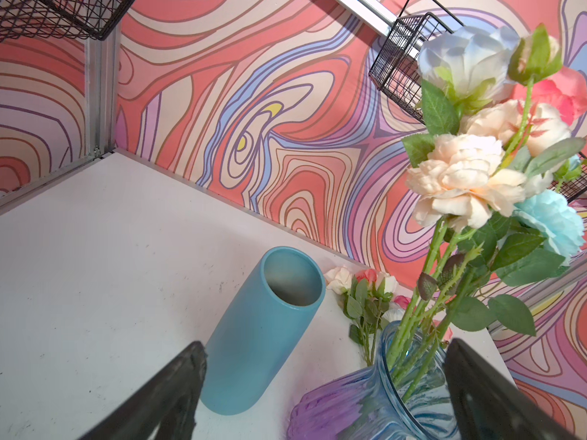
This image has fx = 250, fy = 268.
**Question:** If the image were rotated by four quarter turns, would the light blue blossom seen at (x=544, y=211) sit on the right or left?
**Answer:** right

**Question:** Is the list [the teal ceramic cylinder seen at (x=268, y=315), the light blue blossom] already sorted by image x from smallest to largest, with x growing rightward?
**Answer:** yes

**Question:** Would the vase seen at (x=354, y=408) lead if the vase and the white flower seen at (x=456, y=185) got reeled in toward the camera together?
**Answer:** no

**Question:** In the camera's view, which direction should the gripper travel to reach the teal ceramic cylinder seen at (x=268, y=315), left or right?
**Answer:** left

